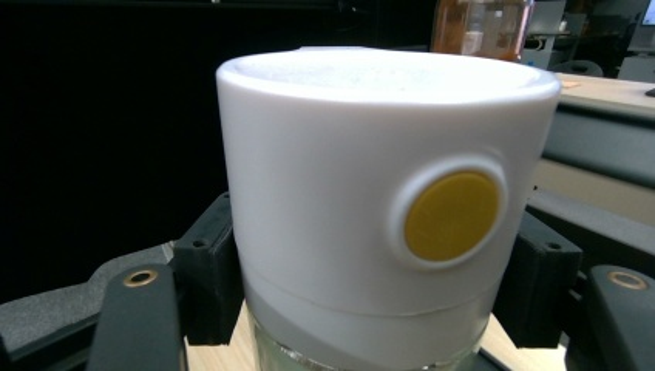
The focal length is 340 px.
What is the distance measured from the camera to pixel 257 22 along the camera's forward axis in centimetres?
137.3

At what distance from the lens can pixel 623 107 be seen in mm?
1253

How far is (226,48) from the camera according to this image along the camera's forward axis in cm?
132.9

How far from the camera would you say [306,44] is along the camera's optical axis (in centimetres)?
155.2

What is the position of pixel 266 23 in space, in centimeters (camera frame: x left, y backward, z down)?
(25.3, -140.2, -67.5)

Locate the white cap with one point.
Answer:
(386,186)

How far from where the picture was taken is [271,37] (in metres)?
1.434

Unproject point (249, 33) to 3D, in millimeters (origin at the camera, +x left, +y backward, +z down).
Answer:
(316, -1366, -621)

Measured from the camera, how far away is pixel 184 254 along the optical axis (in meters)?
0.073

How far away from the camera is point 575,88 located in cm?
155.8

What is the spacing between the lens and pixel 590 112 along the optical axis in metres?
1.325
